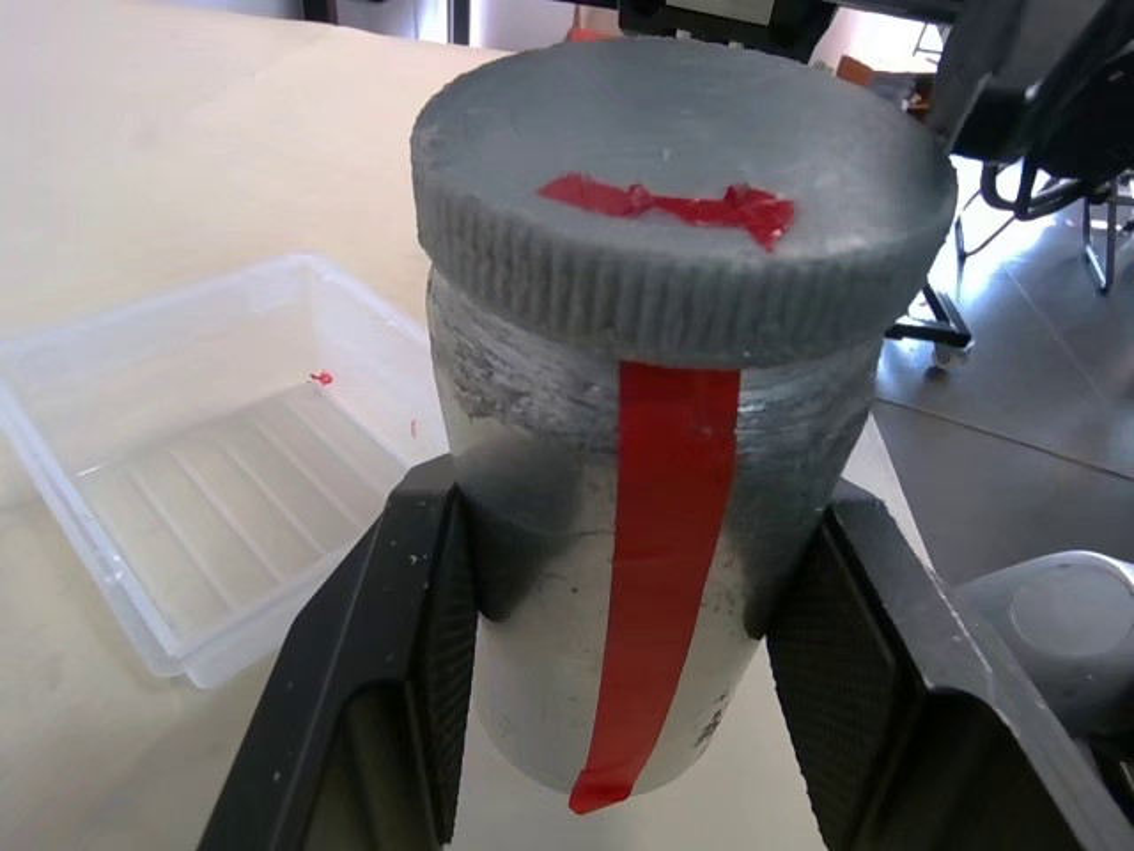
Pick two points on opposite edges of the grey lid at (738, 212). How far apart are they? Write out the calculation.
Physical span ≈ 4.5 cm
Edge pixels: (414, 159), (938, 246)
Span in pixels = sqrt((938 - 414)^2 + (246 - 159)^2) = 531 px
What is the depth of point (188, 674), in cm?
14.8
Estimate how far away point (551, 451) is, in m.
0.06
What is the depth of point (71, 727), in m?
0.14
